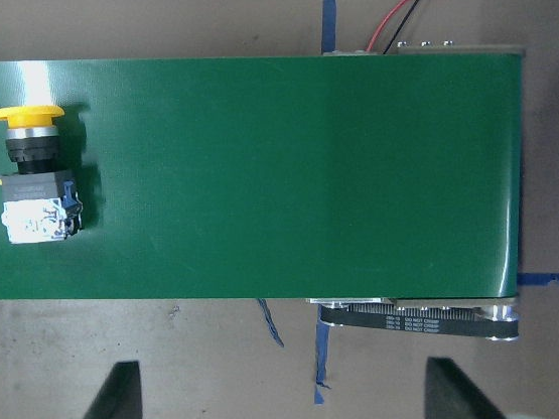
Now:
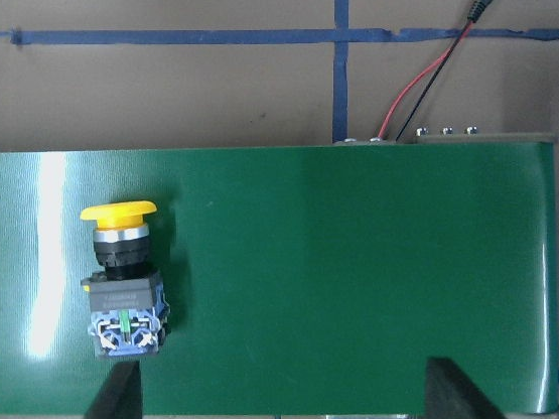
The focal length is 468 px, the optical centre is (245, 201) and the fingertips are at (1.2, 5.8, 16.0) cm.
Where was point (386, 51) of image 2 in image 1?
out of view
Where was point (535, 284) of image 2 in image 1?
[499, 182]
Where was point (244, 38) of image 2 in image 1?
out of view
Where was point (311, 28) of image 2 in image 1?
out of view
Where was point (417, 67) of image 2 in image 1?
out of view
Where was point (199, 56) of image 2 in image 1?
out of view
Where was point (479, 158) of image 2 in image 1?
[452, 69]
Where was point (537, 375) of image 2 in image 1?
[498, 264]
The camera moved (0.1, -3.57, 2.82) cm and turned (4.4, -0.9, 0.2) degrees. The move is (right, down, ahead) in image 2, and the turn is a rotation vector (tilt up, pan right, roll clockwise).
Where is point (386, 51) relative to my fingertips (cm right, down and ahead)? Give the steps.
Same point in image 1: out of view, so can't triangulate
Estimated depth: about 33.6 cm
Right of the camera = (x - centre x) * depth / focal length = (386 - 245) * 33.6 / 468 = 10.1 cm
Down from the camera = (y - centre y) * depth / focal length = (51 - 201) * 33.6 / 468 = -10.8 cm
Offset = (right, down, depth) - fingertips = (10.1, -10.8, 33.6) - (1.2, 5.8, 16.0) = (8.9, -16.6, 17.6) cm
Would closing now pinch that exact spot? no
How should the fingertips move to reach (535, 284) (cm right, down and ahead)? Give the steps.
Same point in image 1: (499, 182)
Lens distortion: small
Corrected for the turn = (499, 182) rotated by (-4.4, 0.9, -0.2) degrees = (509, 217)
Disparity in y = 217 - 284 = -67 px
Pixels from centre = 217 - 201 = 16 px
Depth = (focal length * move down - pixels from centre * move ahead) / disparity = (468 * (-3.57) - 16 * 2.82) / (-67) = (-1670.76 - 45.12) / (-67) = -1715.88 / (-67) = 25.6 cm
Right of the camera = (x - centre x) * depth / focal length = (535 - 245) * 25.6 / 468 = 15.9 cm
Down from the camera = (y - centre y) * depth / focal length = (284 - 201) * 25.6 / 468 = 4.5 cm
Offset = (right, down, depth) - fingertips = (15.9, 4.5, 25.6) - (1.2, 5.8, 16.0) = (14.7, -1.3, 9.6) cm
Would closing now pinch that exact spot? no
